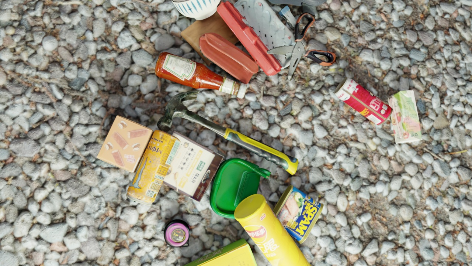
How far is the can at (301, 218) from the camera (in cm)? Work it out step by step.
Edges: (312, 198), (290, 234)
Physical size ≈ 9.6 cm
Size in pixels = √((312 − 290)² + (234 − 198)²) = 42 px
Focal length ≈ 340 px
Depth = focal length × physical size / size in pixels = 340 × 9.6 / 42 = 77.7 cm
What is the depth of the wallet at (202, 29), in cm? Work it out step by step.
Edges: (181, 31), (209, 65)
Physical size ≈ 10.4 cm
Size in pixels = √((209 − 181)² + (65 − 31)²) = 44 px
Depth = focal length × physical size / size in pixels = 340 × 10.4 / 44 = 80.4 cm
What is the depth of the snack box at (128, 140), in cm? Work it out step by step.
Edges: (135, 122), (114, 165)
Physical size ≈ 10.1 cm
Size in pixels = √((135 − 114)² + (165 − 122)²) = 48 px
Depth = focal length × physical size / size in pixels = 340 × 10.1 / 48 = 71.5 cm
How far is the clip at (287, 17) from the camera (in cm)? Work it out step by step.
Edges: (279, 11), (294, 28)
Physical size ≈ 5.6 cm
Size in pixels = √((294 − 279)² + (28 − 11)²) = 23 px
Depth = focal length × physical size / size in pixels = 340 × 5.6 / 23 = 82.8 cm
